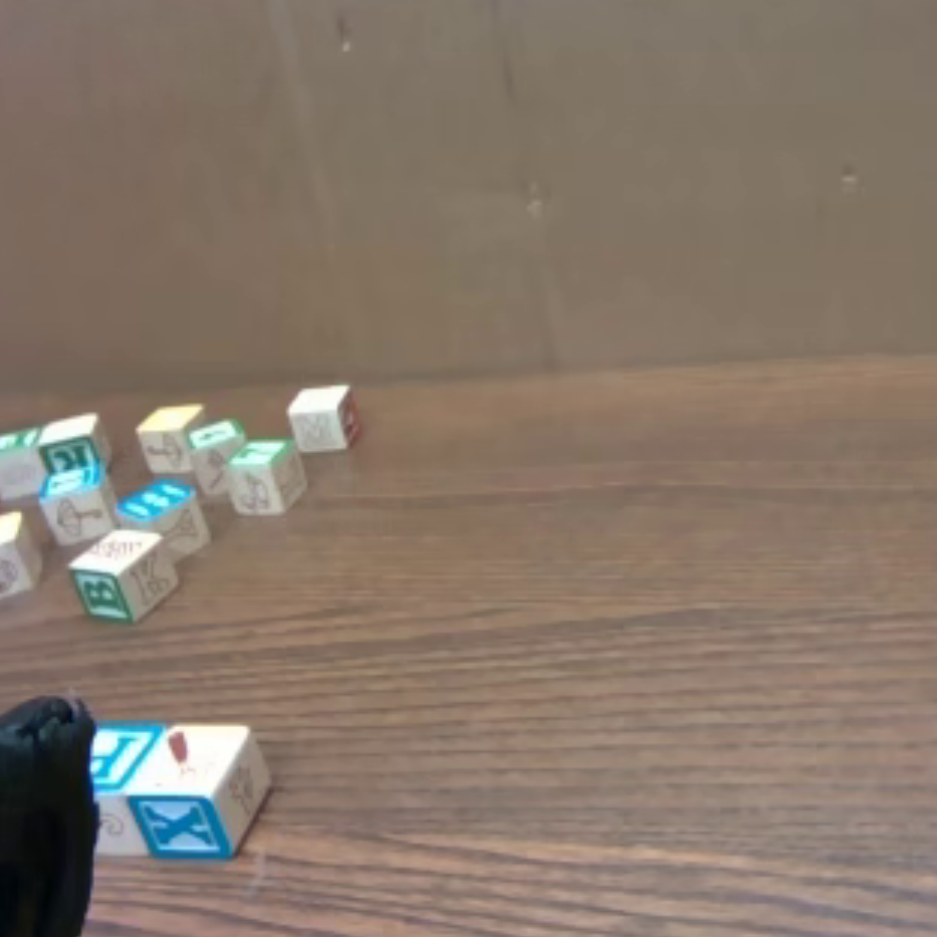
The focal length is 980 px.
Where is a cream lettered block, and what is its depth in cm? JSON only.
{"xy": [125, 579], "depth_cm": 44.2}
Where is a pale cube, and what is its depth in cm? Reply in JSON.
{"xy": [326, 420], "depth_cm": 57.8}
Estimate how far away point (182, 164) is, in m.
0.652
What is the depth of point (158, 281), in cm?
69.8
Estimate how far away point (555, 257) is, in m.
0.630
